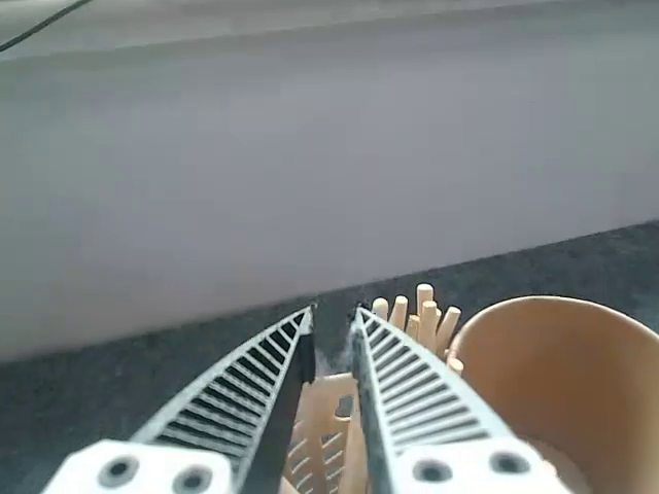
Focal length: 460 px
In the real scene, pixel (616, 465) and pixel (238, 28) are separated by 0.280m, point to point.
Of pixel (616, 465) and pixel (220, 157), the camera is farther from pixel (220, 157).
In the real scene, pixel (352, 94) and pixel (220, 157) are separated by 0.105m, point to point.
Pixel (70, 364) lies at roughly 0.393m from the camera.
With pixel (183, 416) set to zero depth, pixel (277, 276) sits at 0.329m.
